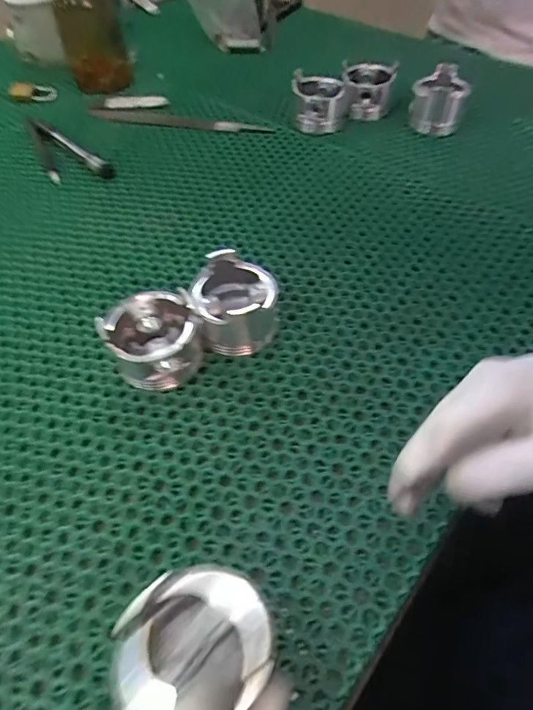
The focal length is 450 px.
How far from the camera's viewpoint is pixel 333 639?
0.24 meters

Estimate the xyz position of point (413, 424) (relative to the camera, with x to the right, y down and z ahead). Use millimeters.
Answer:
(103, 49, 316)

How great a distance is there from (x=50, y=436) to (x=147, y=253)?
190mm

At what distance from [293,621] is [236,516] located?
67 millimetres

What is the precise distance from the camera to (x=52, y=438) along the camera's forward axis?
1.037 feet

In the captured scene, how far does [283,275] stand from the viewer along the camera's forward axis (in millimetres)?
401

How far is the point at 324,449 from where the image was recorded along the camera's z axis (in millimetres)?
307

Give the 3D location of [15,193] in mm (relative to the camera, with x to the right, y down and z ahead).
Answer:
(-266, -171, 477)

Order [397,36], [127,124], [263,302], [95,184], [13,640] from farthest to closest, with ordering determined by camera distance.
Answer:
[397,36] → [127,124] → [95,184] → [263,302] → [13,640]

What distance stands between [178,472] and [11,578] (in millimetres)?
111

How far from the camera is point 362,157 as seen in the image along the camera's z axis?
50.7 centimetres

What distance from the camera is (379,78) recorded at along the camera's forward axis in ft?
1.78

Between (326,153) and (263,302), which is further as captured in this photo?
(326,153)

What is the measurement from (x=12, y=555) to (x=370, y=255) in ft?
1.17

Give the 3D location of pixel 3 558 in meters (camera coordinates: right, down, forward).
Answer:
(-0.159, 0.123, 0.272)

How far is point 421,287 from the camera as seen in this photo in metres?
0.39

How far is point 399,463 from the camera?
8.77 inches

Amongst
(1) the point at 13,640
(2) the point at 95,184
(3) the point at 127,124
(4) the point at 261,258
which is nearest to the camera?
(1) the point at 13,640

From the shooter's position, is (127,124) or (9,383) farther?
(127,124)

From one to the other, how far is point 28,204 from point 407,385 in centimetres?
41.5

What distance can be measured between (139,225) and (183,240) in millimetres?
52

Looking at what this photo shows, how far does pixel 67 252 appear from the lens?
425 millimetres

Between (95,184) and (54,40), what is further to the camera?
(54,40)
